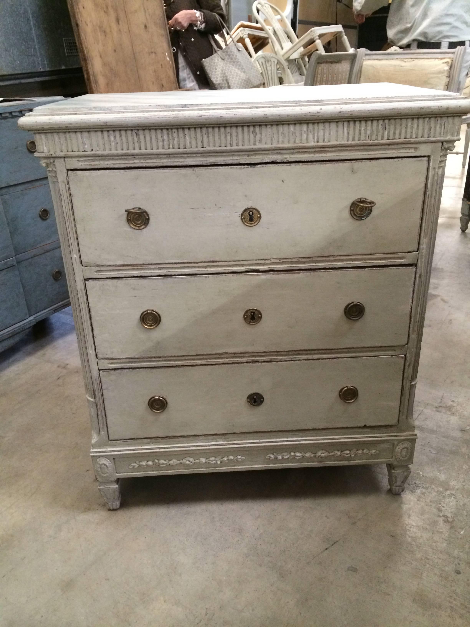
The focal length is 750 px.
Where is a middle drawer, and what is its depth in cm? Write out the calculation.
Location: (242, 309)
Endpoints: (91, 319), (410, 304)
Apparent size = sqrt((410 - 91)^2 + (319 - 304)^2) = 319 px
Real size: about 71.0 cm
Depth = focal length * real size / apparent size = 750 * 71.0 / 319 = 166.9 cm
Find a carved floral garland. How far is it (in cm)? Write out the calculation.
Location: (185, 461)
Endpoints: (129, 465), (243, 458)
Apparent size = sqrt((243 - 129)^2 + (465 - 458)^2) = 114 px
Real size: about 27.4 cm
Depth = focal length * real size / apparent size = 750 * 27.4 / 114 = 180.3 cm
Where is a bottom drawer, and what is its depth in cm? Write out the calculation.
Location: (234, 389)
Endpoints: (106, 404), (399, 389)
Apparent size = sqrt((399 - 106)^2 + (404 - 389)^2) = 293 px
Real size: about 68.6 cm
Depth = focal length * real size / apparent size = 750 * 68.6 / 293 = 175.6 cm
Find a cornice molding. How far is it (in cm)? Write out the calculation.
Location: (248, 135)
Endpoints: (38, 144), (458, 128)
Apparent size = sqrt((458 - 38)^2 + (144 - 128)^2) = 420 px
Real size: about 85.5 cm
Depth = focal length * real size / apparent size = 750 * 85.5 / 420 = 152.7 cm
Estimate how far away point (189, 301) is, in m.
1.649
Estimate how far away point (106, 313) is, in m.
1.652
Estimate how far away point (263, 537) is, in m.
1.758
